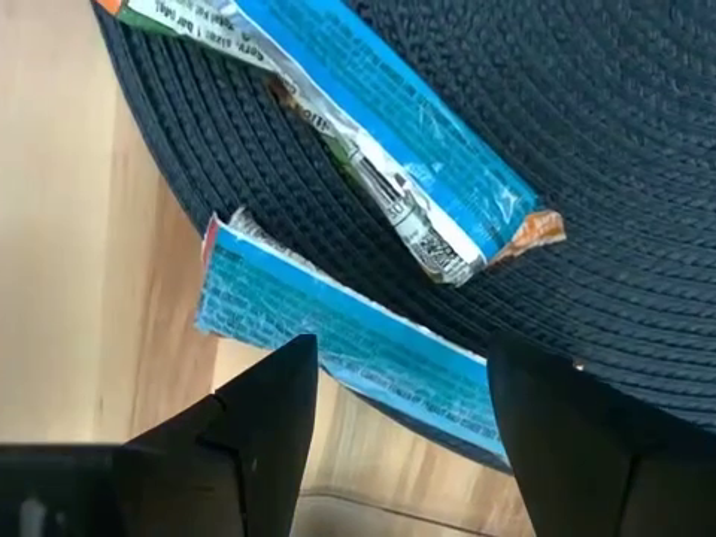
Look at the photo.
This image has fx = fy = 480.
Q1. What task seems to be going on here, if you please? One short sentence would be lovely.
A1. The gripper seems to be about to pick up a wrapped bar.

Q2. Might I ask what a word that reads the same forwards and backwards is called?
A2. It is called a palindrome.

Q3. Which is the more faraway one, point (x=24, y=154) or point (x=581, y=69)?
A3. Point (x=24, y=154).

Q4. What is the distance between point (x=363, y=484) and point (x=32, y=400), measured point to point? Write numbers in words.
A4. Fourteen centimetres.

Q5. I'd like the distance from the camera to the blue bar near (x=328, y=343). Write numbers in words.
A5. Fourteen centimetres.

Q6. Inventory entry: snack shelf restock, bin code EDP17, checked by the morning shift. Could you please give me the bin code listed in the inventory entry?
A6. EDP17

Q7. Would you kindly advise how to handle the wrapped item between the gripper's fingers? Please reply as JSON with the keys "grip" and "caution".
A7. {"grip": "close the fingers gently on its sides", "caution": "avoid squeezing hard enough to crush it or tear the wrapper"}

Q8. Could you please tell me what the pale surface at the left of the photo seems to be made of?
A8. Light-coloured wood

